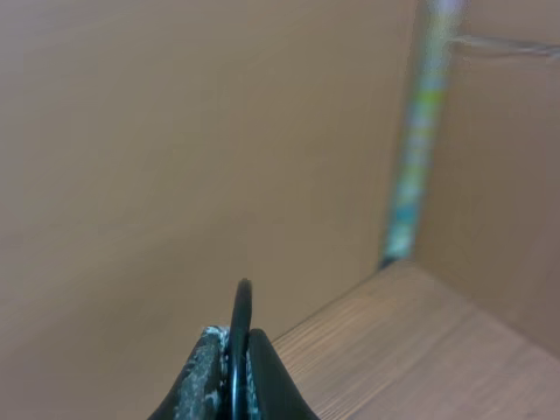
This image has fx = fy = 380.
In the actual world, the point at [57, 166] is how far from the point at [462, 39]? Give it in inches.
The point at [57, 166] and the point at [462, 39] are 20.9 in apart.

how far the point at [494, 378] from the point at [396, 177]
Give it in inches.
The point at [396, 177] lies at a distance from the point at [494, 378] of about 13.1 in.

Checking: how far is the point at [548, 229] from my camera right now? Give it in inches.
Looking through the camera, the point at [548, 229] is about 22.3 in away.

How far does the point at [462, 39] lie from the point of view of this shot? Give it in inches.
The scene depth at the point at [462, 39] is 21.1 in.

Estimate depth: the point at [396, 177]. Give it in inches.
Seen from the camera, the point at [396, 177] lies at a depth of 26.3 in.

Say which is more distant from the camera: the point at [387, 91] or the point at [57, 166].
Looking at the point at [387, 91] and the point at [57, 166], the one further back is the point at [387, 91].

